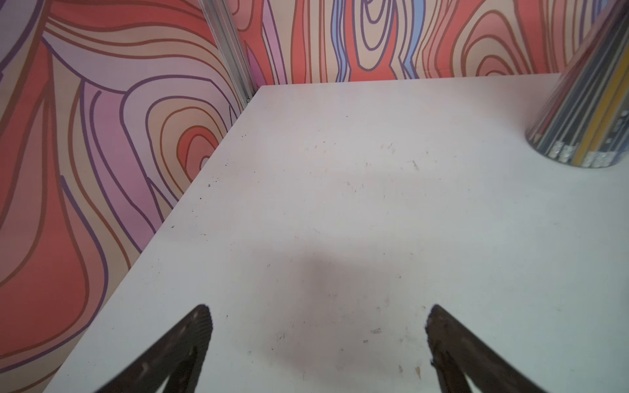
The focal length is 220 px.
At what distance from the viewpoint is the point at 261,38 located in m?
0.422

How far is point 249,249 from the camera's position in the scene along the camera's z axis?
23.6 cm

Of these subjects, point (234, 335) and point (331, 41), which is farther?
point (331, 41)

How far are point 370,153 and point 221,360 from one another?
0.261 metres

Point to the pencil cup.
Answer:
(585, 112)

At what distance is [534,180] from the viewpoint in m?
0.232

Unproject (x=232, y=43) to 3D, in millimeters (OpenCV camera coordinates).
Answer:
(-155, -264, 415)

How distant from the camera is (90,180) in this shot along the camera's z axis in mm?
248

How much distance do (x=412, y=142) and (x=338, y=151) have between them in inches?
3.93

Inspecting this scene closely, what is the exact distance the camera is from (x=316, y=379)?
0.529 feet

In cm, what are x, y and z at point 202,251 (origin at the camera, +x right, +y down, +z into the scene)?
(-12.4, 6.0, 24.4)

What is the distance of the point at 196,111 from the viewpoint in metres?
0.378

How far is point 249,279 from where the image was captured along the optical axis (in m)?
0.216

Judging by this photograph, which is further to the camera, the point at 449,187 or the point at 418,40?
the point at 418,40

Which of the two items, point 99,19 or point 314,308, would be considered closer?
point 314,308

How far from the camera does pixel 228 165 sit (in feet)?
1.071

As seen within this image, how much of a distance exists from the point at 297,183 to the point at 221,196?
0.102 metres

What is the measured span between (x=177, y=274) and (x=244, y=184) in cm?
12.3
